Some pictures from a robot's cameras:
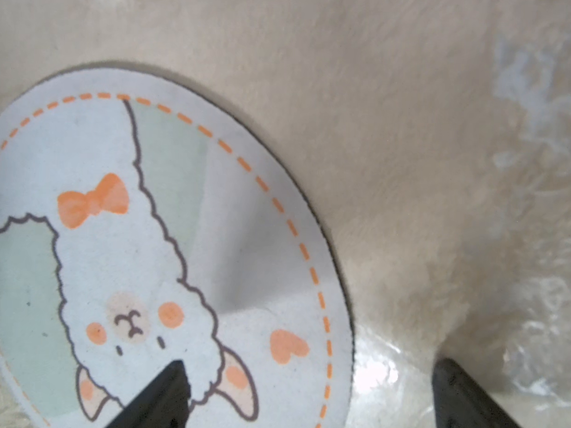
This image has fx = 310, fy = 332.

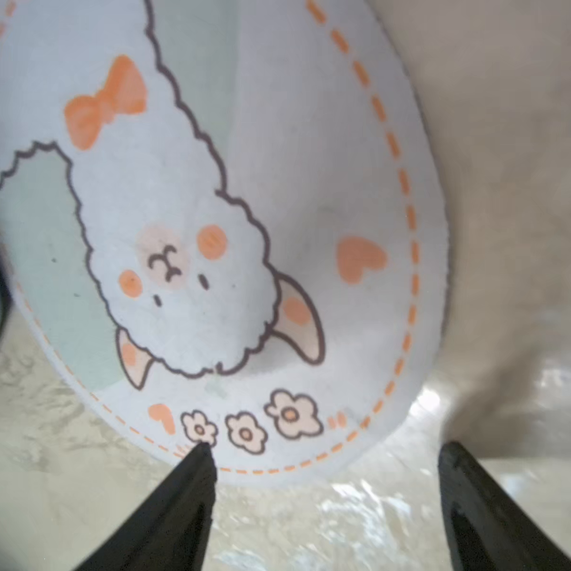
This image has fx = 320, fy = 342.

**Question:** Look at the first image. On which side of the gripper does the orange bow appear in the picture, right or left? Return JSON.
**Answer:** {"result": "left"}

